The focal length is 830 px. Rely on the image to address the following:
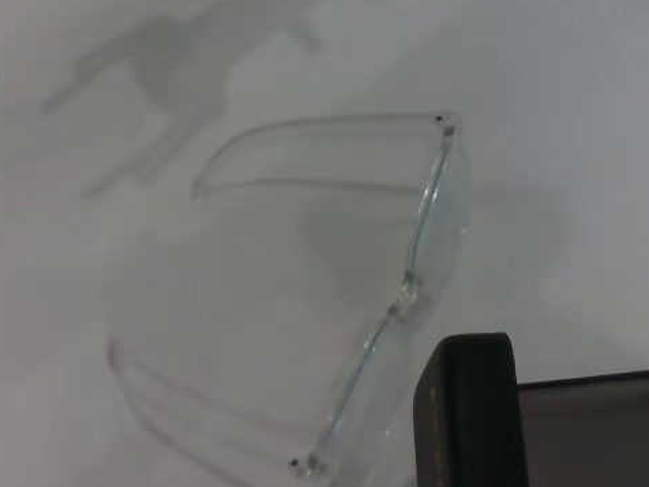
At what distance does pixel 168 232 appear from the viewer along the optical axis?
0.405 meters

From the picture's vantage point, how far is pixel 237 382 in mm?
355

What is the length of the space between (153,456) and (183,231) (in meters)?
0.109

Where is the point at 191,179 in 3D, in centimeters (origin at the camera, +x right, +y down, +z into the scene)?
(-6.7, -3.2, 41.5)

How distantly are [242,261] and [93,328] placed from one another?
0.265 feet

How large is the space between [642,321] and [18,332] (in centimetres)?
28.7

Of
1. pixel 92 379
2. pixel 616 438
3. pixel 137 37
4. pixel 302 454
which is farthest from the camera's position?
pixel 137 37

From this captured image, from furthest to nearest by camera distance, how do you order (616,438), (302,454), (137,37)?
(137,37) > (302,454) > (616,438)

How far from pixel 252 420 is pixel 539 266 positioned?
13.2cm

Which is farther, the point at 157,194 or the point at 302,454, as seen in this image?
the point at 157,194

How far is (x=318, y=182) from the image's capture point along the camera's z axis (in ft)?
1.267

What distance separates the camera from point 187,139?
42.8 centimetres

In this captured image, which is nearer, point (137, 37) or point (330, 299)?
point (330, 299)

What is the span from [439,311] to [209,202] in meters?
0.132

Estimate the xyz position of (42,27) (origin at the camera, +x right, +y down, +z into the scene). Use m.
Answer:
(-0.174, -0.133, 0.511)

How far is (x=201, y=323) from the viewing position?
375 mm

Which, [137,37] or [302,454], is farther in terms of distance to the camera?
[137,37]

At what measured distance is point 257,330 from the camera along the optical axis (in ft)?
1.191

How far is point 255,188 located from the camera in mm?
398

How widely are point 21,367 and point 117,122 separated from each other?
0.464 feet

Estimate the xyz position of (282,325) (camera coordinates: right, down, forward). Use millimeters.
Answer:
(-18, 36, 360)

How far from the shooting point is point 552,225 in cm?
33.7

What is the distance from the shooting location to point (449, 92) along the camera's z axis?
0.383m
